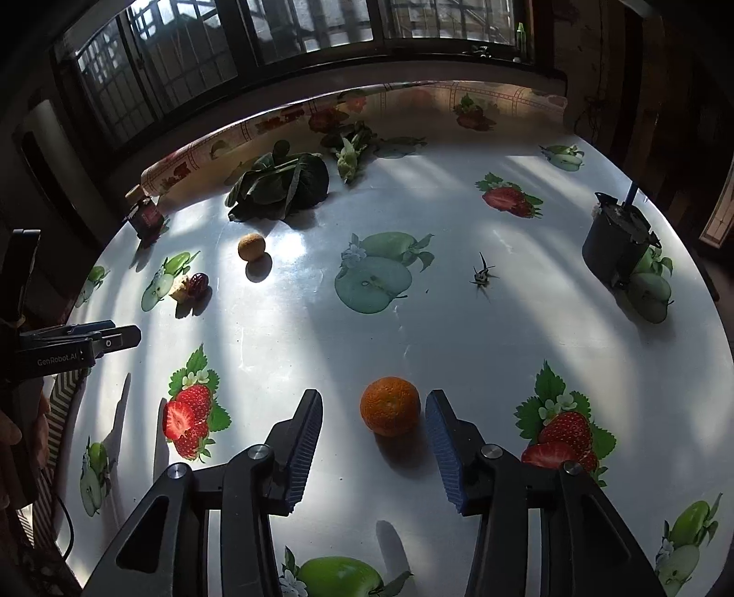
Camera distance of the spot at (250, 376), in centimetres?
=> 19.3 centimetres
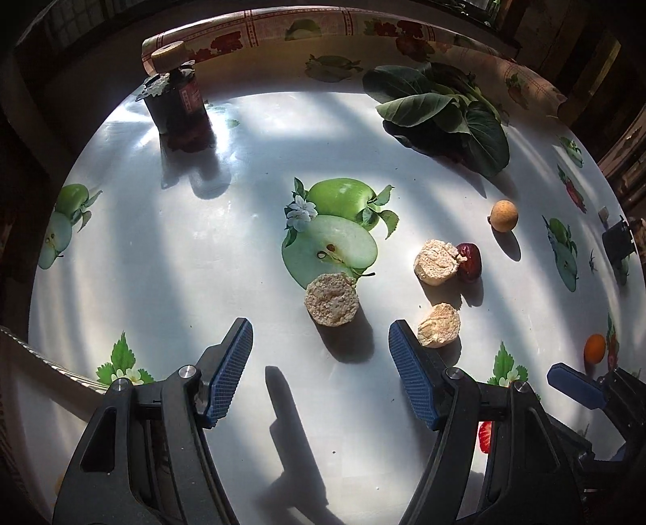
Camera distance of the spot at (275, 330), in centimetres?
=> 13.9 centimetres
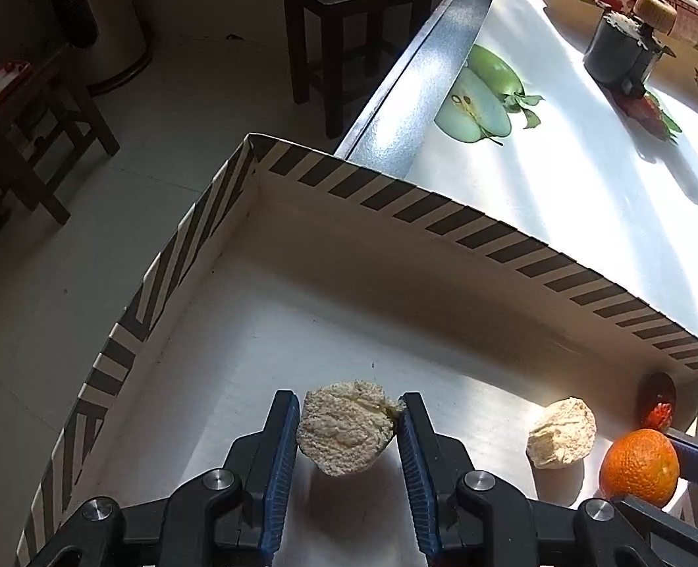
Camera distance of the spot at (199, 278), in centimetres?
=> 14.3 centimetres
